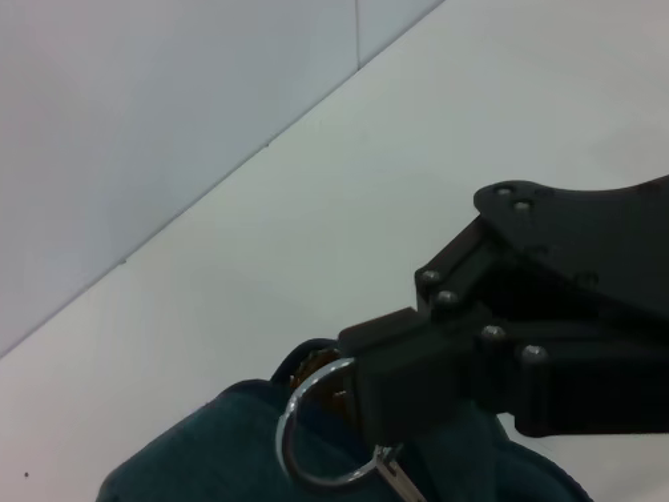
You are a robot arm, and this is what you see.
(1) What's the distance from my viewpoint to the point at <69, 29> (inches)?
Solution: Approximately 14.8 inches.
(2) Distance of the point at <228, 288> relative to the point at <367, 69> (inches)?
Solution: Approximately 8.6 inches.
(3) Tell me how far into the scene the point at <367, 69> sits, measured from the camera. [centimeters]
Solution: Approximately 59.6 centimeters.
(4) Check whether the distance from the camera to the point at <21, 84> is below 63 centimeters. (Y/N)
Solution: Y.
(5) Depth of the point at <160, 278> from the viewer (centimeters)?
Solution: Approximately 47.3 centimeters.
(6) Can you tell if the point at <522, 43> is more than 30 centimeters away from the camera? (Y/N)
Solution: Y.
